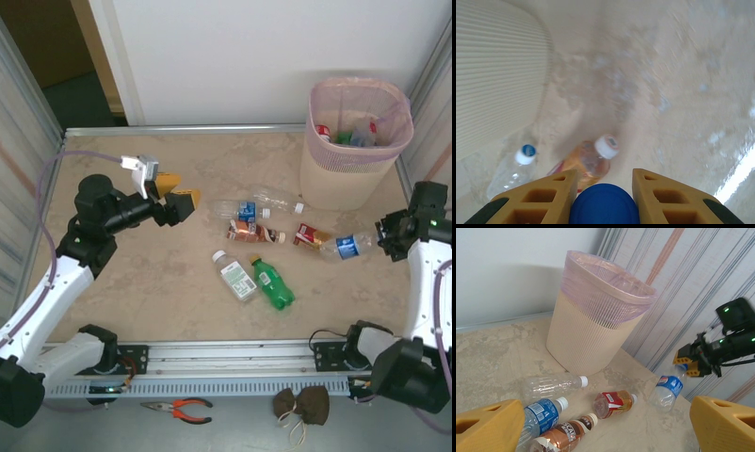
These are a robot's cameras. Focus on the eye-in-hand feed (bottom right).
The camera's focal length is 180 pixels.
Q1. How much farther forward along the gripper's axis is the bin seen at x=596, y=321 than the fingertips, in centimetres?
A1. ~36.2 centimetres

Q2. Is the gripper pointing at the bin seen at x=596, y=321 tightly enough, meaning within 4 centimetres? Write 1 for yes and 0 for no.
A2. 0

